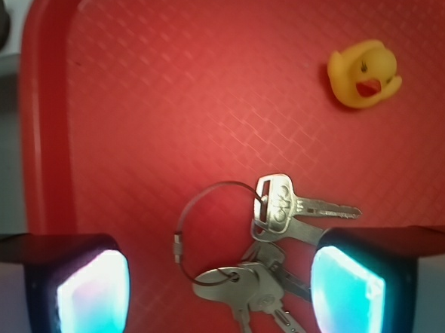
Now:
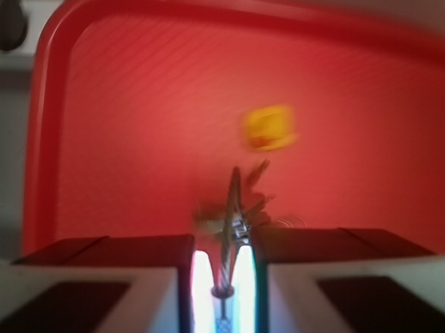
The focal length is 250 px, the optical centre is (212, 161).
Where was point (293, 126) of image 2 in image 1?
[390, 70]
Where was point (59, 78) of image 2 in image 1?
[57, 70]
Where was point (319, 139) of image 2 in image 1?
[426, 82]
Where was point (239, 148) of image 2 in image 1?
[325, 115]
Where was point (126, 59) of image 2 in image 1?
[142, 26]
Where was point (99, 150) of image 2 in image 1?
[127, 157]
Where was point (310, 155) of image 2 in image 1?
[421, 107]
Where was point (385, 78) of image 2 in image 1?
out of view
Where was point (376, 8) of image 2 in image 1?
out of view
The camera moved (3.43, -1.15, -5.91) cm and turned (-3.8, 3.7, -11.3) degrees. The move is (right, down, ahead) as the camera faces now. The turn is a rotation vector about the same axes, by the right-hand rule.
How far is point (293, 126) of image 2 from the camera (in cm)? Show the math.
In image 1: (390, 70)
Lens distortion: too large to triangulate
Depth ~ 18.8 cm
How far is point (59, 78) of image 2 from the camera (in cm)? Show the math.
In image 1: (57, 70)
Lens distortion: too large to triangulate
Depth ~ 17.7 cm
